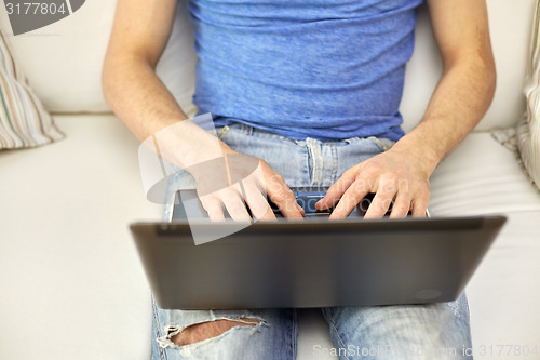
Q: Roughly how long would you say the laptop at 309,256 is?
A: 36.0 centimeters
